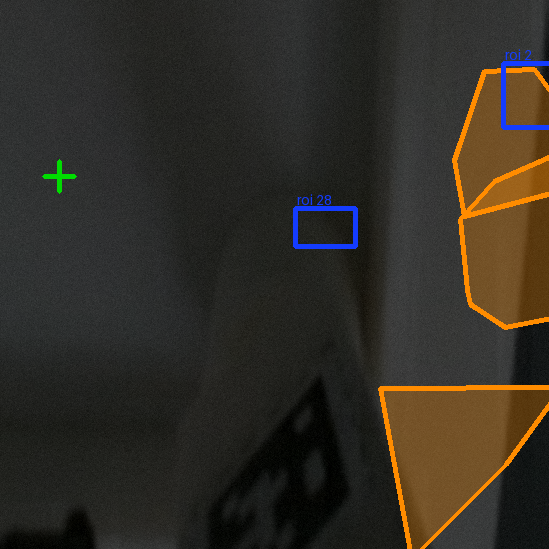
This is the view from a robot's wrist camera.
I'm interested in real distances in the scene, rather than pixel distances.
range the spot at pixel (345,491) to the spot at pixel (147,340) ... 8.7 cm
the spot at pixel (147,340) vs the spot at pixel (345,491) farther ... the spot at pixel (147,340)
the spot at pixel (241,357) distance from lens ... 11.9 cm
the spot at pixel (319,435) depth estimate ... 9.3 cm
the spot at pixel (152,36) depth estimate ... 14.6 cm
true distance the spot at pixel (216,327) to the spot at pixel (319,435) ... 5.2 cm
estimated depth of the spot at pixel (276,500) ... 9.2 cm
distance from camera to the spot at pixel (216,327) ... 14.2 cm
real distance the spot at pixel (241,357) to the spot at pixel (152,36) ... 5.0 cm
